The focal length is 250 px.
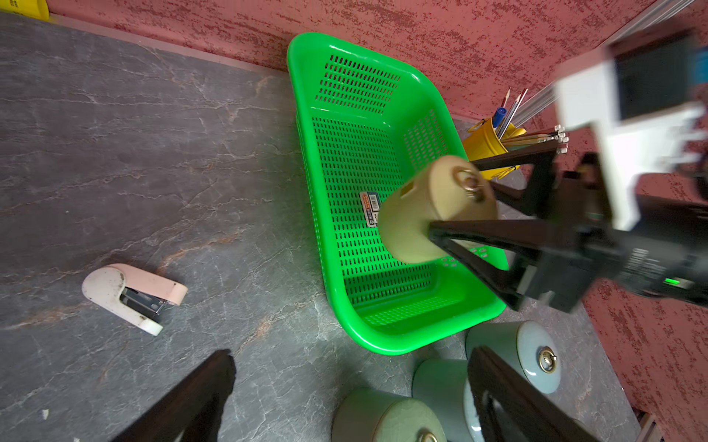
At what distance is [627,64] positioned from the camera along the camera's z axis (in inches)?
4.54

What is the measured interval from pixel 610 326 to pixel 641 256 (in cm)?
67.2

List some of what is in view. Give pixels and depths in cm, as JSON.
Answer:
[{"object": "bright green perforated plastic basket", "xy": [387, 336], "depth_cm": 22.3}, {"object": "pink stapler", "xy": [134, 294], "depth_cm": 21.2}]

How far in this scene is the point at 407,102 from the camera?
0.447m

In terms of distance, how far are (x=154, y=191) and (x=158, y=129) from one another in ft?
0.252

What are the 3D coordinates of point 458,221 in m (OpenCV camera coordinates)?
(0.081, 0.002, 0.187)

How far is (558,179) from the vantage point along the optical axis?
186 mm

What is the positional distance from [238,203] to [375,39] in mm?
353

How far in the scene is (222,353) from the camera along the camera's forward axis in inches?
3.54

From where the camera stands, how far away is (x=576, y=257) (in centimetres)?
14.2

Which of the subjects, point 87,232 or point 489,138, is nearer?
point 87,232

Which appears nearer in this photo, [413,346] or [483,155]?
[413,346]

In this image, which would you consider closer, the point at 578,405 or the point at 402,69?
the point at 402,69

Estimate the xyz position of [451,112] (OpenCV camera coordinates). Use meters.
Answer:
(0.269, -0.269, 0.670)

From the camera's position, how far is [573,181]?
0.584 ft

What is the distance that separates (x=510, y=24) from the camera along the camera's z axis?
47.1cm

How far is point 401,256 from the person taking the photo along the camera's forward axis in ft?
0.828

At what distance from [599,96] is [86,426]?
391mm
